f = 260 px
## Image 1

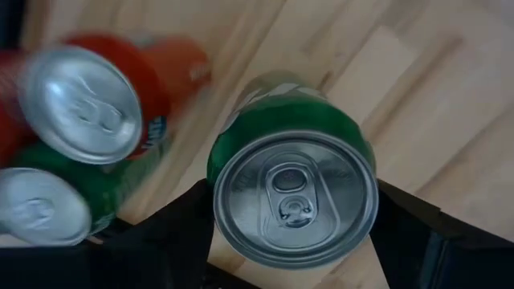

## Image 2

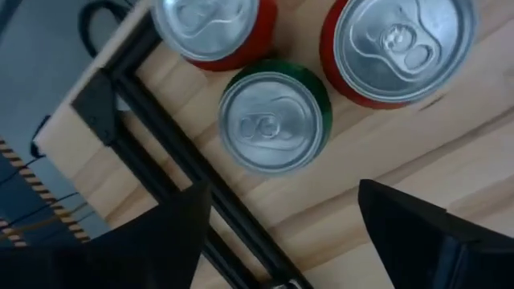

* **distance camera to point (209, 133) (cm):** 27.9
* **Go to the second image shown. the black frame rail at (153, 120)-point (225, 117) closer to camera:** point (225, 117)
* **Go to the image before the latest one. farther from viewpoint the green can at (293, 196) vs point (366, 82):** point (366, 82)
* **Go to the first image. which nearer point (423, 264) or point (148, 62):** point (423, 264)
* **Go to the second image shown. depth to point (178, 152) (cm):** 27.5
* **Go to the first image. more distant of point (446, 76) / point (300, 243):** point (446, 76)
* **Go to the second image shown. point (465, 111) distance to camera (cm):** 21.7
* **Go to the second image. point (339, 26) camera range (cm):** 11.3
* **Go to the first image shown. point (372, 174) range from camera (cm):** 8.4
